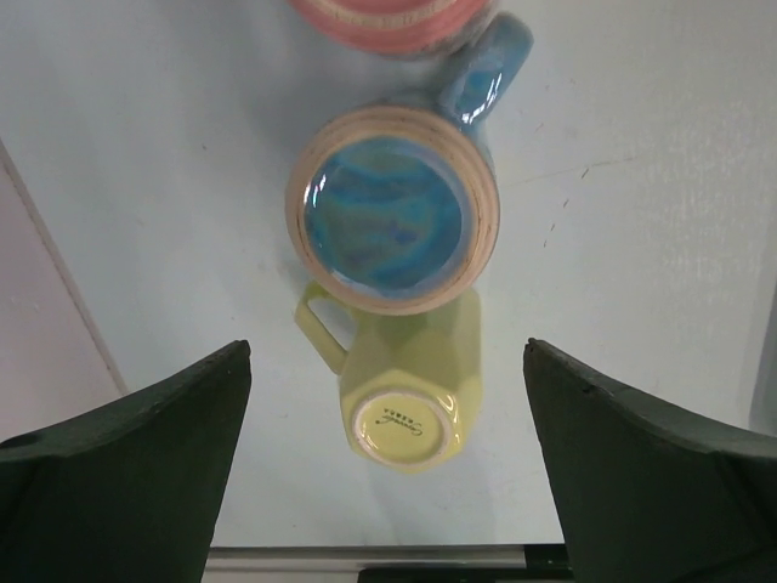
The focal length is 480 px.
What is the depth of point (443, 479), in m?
0.39
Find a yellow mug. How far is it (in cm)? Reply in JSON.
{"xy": [410, 385], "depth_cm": 21.6}
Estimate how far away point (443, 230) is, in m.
0.18
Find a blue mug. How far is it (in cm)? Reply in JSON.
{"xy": [392, 197], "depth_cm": 17.7}
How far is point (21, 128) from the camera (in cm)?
31.2
